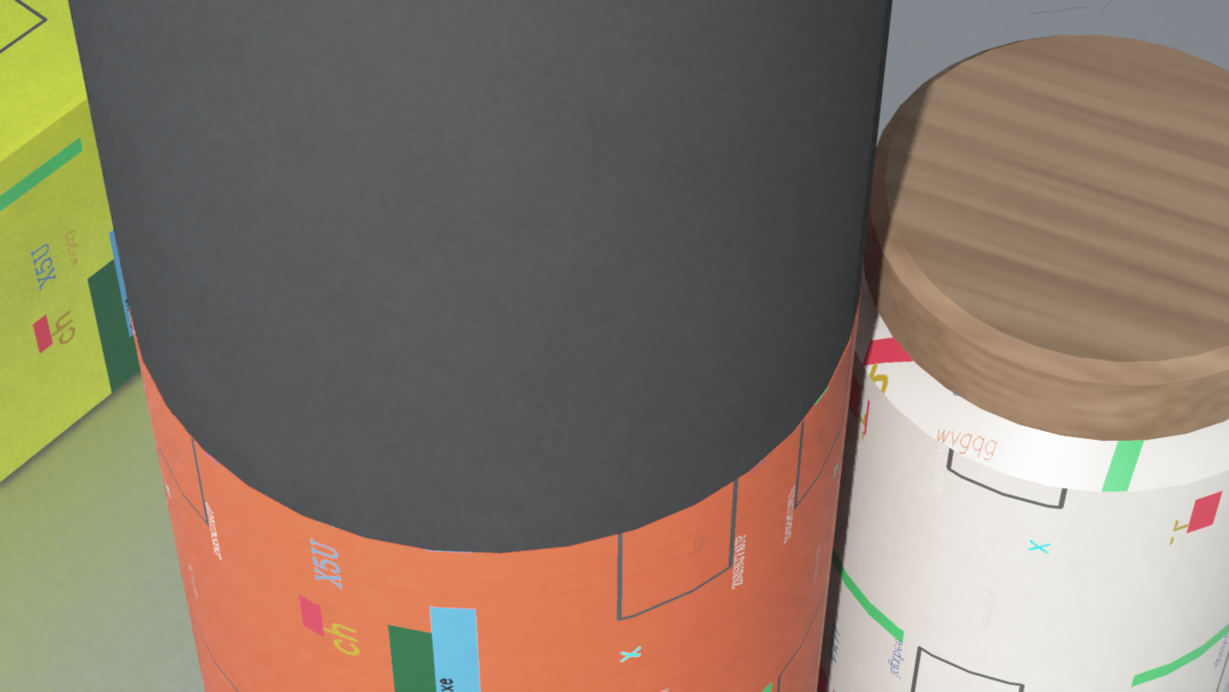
* **measured distance point (969,104) to point (649,128) (centimetres):** 11.0
* **point (797,617)-point (649,128) closer to camera:** point (649,128)
* **direct distance point (621,237)–point (978,193) (centimetres):** 9.3
* **estimated 3D distance, point (868,286) to point (1082,484) (centimetres):** 3.8
* **point (969,104) depth from viewpoint (centimetres):** 36.5
* **distance from camera to point (868,286) (centimetres):** 36.2
* **lens-to-point (1082,484) distance (centimetres):** 35.0
* **depth of point (978,193) (centimetres):** 35.5
